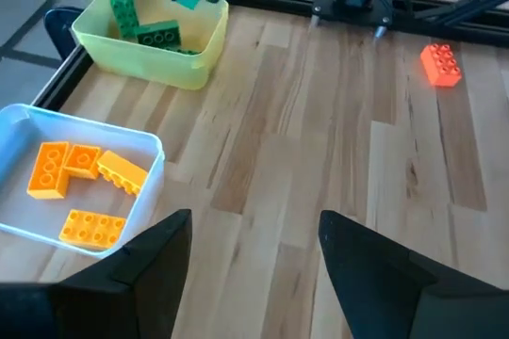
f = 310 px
Relative to the camera, the yellow-orange block at pixel (120, 170) sits at a depth of 0.325 metres.
Relative to the camera, the orange block at pixel (444, 74) sits at a depth of 0.415 metres.
Relative to the camera, the green block at pixel (157, 34) sits at a depth of 0.442 metres.
The lateral shift required before the jaws line up with the yellow-orange block at pixel (120, 170) is 0.132 metres to the left.
Aligning the claw with the green block at pixel (157, 34) in the end effector's frame takes 0.122 metres to the left and 0.093 metres up.
Relative to the gripper, the orange block at pixel (444, 74) is on the right.
Viewed through the wrist-mounted camera, the orange block at pixel (444, 74) is displaced vertically from the gripper's boresight by 0.040 metres up.
